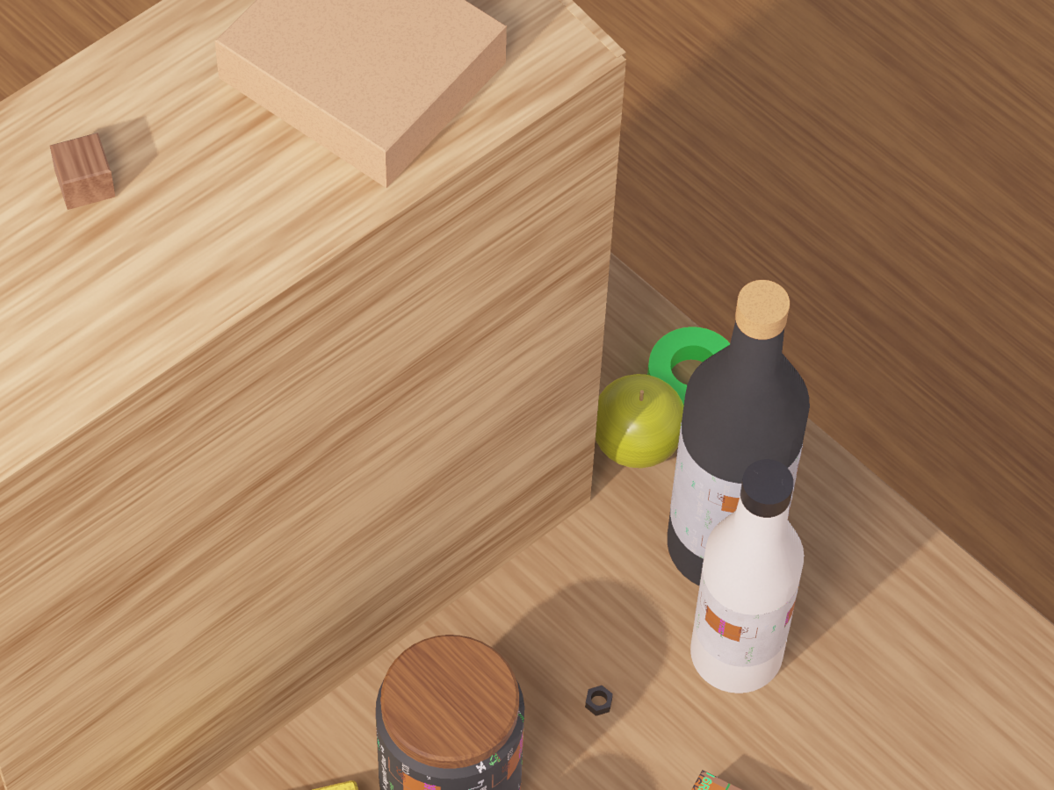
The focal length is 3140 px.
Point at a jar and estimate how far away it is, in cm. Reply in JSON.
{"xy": [450, 719], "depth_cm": 185.7}
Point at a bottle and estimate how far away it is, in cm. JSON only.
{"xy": [748, 585], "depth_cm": 188.7}
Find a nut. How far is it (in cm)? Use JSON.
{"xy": [598, 693], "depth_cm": 200.7}
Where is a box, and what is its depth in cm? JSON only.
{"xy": [364, 71], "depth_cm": 160.0}
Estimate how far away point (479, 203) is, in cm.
165.2
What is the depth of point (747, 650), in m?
1.958
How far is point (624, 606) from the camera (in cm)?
204.3
